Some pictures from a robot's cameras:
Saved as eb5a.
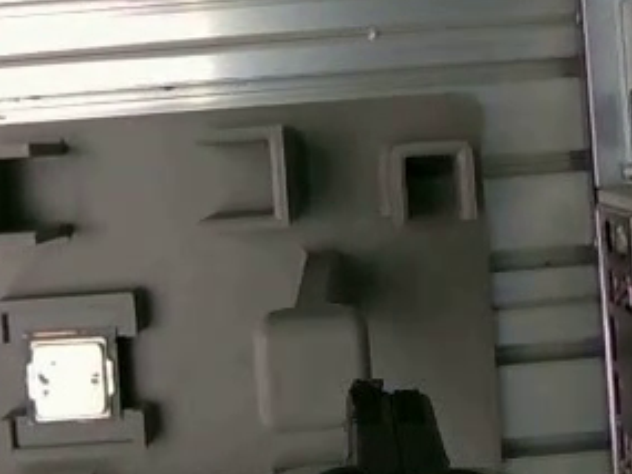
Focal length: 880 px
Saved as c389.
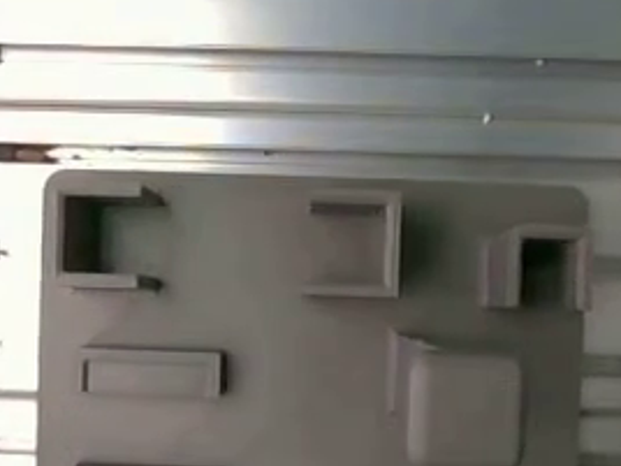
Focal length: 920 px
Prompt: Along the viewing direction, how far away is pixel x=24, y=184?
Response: 37.8 cm

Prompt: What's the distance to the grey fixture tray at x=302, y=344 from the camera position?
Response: 36.5 cm

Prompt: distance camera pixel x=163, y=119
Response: 38.0 cm

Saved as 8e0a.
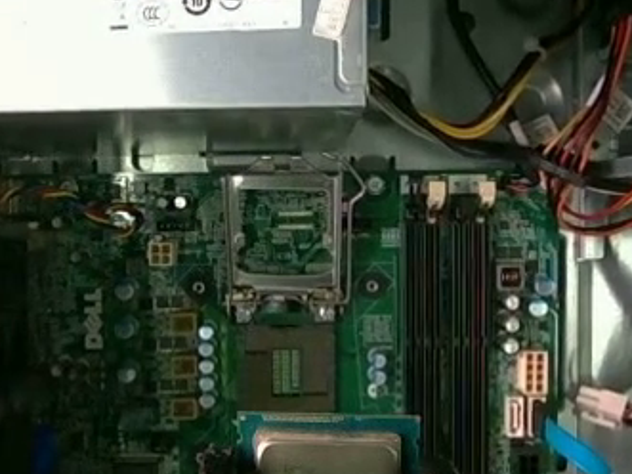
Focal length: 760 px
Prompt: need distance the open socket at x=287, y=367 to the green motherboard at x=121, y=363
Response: 7.2 cm

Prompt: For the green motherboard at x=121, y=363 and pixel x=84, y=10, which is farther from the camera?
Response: the green motherboard at x=121, y=363

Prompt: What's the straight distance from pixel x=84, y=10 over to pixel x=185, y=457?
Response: 21.1 cm

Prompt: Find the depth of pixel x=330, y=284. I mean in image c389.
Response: 36.6 cm

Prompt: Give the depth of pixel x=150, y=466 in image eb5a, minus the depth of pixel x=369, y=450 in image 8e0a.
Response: 22.2 cm

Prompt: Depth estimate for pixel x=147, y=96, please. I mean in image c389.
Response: 38.1 cm

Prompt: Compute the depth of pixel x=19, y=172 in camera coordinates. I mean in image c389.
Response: 37.8 cm

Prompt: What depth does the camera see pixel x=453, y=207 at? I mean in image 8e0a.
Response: 31.8 cm

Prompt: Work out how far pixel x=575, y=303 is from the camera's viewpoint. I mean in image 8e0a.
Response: 33.8 cm

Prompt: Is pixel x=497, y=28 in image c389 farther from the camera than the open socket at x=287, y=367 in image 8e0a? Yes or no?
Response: yes

